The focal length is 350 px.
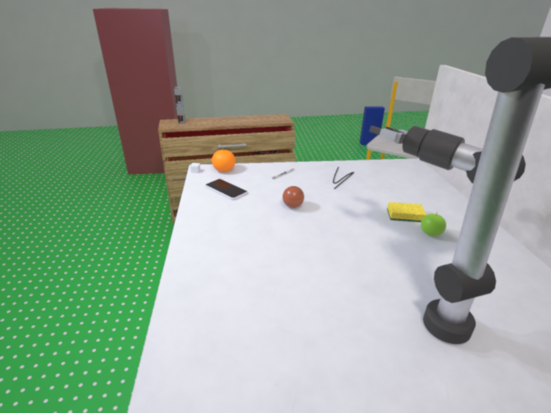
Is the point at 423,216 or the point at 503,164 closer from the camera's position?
the point at 503,164

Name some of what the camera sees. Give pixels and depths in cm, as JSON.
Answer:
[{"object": "sponge", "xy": [406, 212], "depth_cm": 100.2}, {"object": "phone", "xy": [226, 189], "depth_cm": 114.5}, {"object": "ball", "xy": [293, 197], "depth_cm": 102.4}]

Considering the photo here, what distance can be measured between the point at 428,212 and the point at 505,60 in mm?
658

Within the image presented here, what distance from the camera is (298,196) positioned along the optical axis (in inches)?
40.42

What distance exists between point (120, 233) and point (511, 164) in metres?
2.21

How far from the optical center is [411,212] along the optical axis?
1002 millimetres

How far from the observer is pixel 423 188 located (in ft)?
3.90

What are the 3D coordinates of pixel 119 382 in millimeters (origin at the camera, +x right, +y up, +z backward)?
(-610, -688, -1376)

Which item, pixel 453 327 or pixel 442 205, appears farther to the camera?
pixel 442 205

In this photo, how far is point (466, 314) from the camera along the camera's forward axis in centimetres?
63.5

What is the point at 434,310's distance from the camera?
672 mm

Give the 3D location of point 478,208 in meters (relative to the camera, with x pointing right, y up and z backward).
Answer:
(0.312, -0.003, -0.542)

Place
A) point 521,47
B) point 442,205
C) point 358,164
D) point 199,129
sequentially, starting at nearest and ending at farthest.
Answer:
point 521,47 → point 442,205 → point 358,164 → point 199,129

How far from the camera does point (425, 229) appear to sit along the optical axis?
93.3 cm

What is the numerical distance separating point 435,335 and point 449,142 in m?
0.37

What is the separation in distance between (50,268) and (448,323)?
2039 millimetres

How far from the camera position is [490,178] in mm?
516

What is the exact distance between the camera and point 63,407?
1.29 m
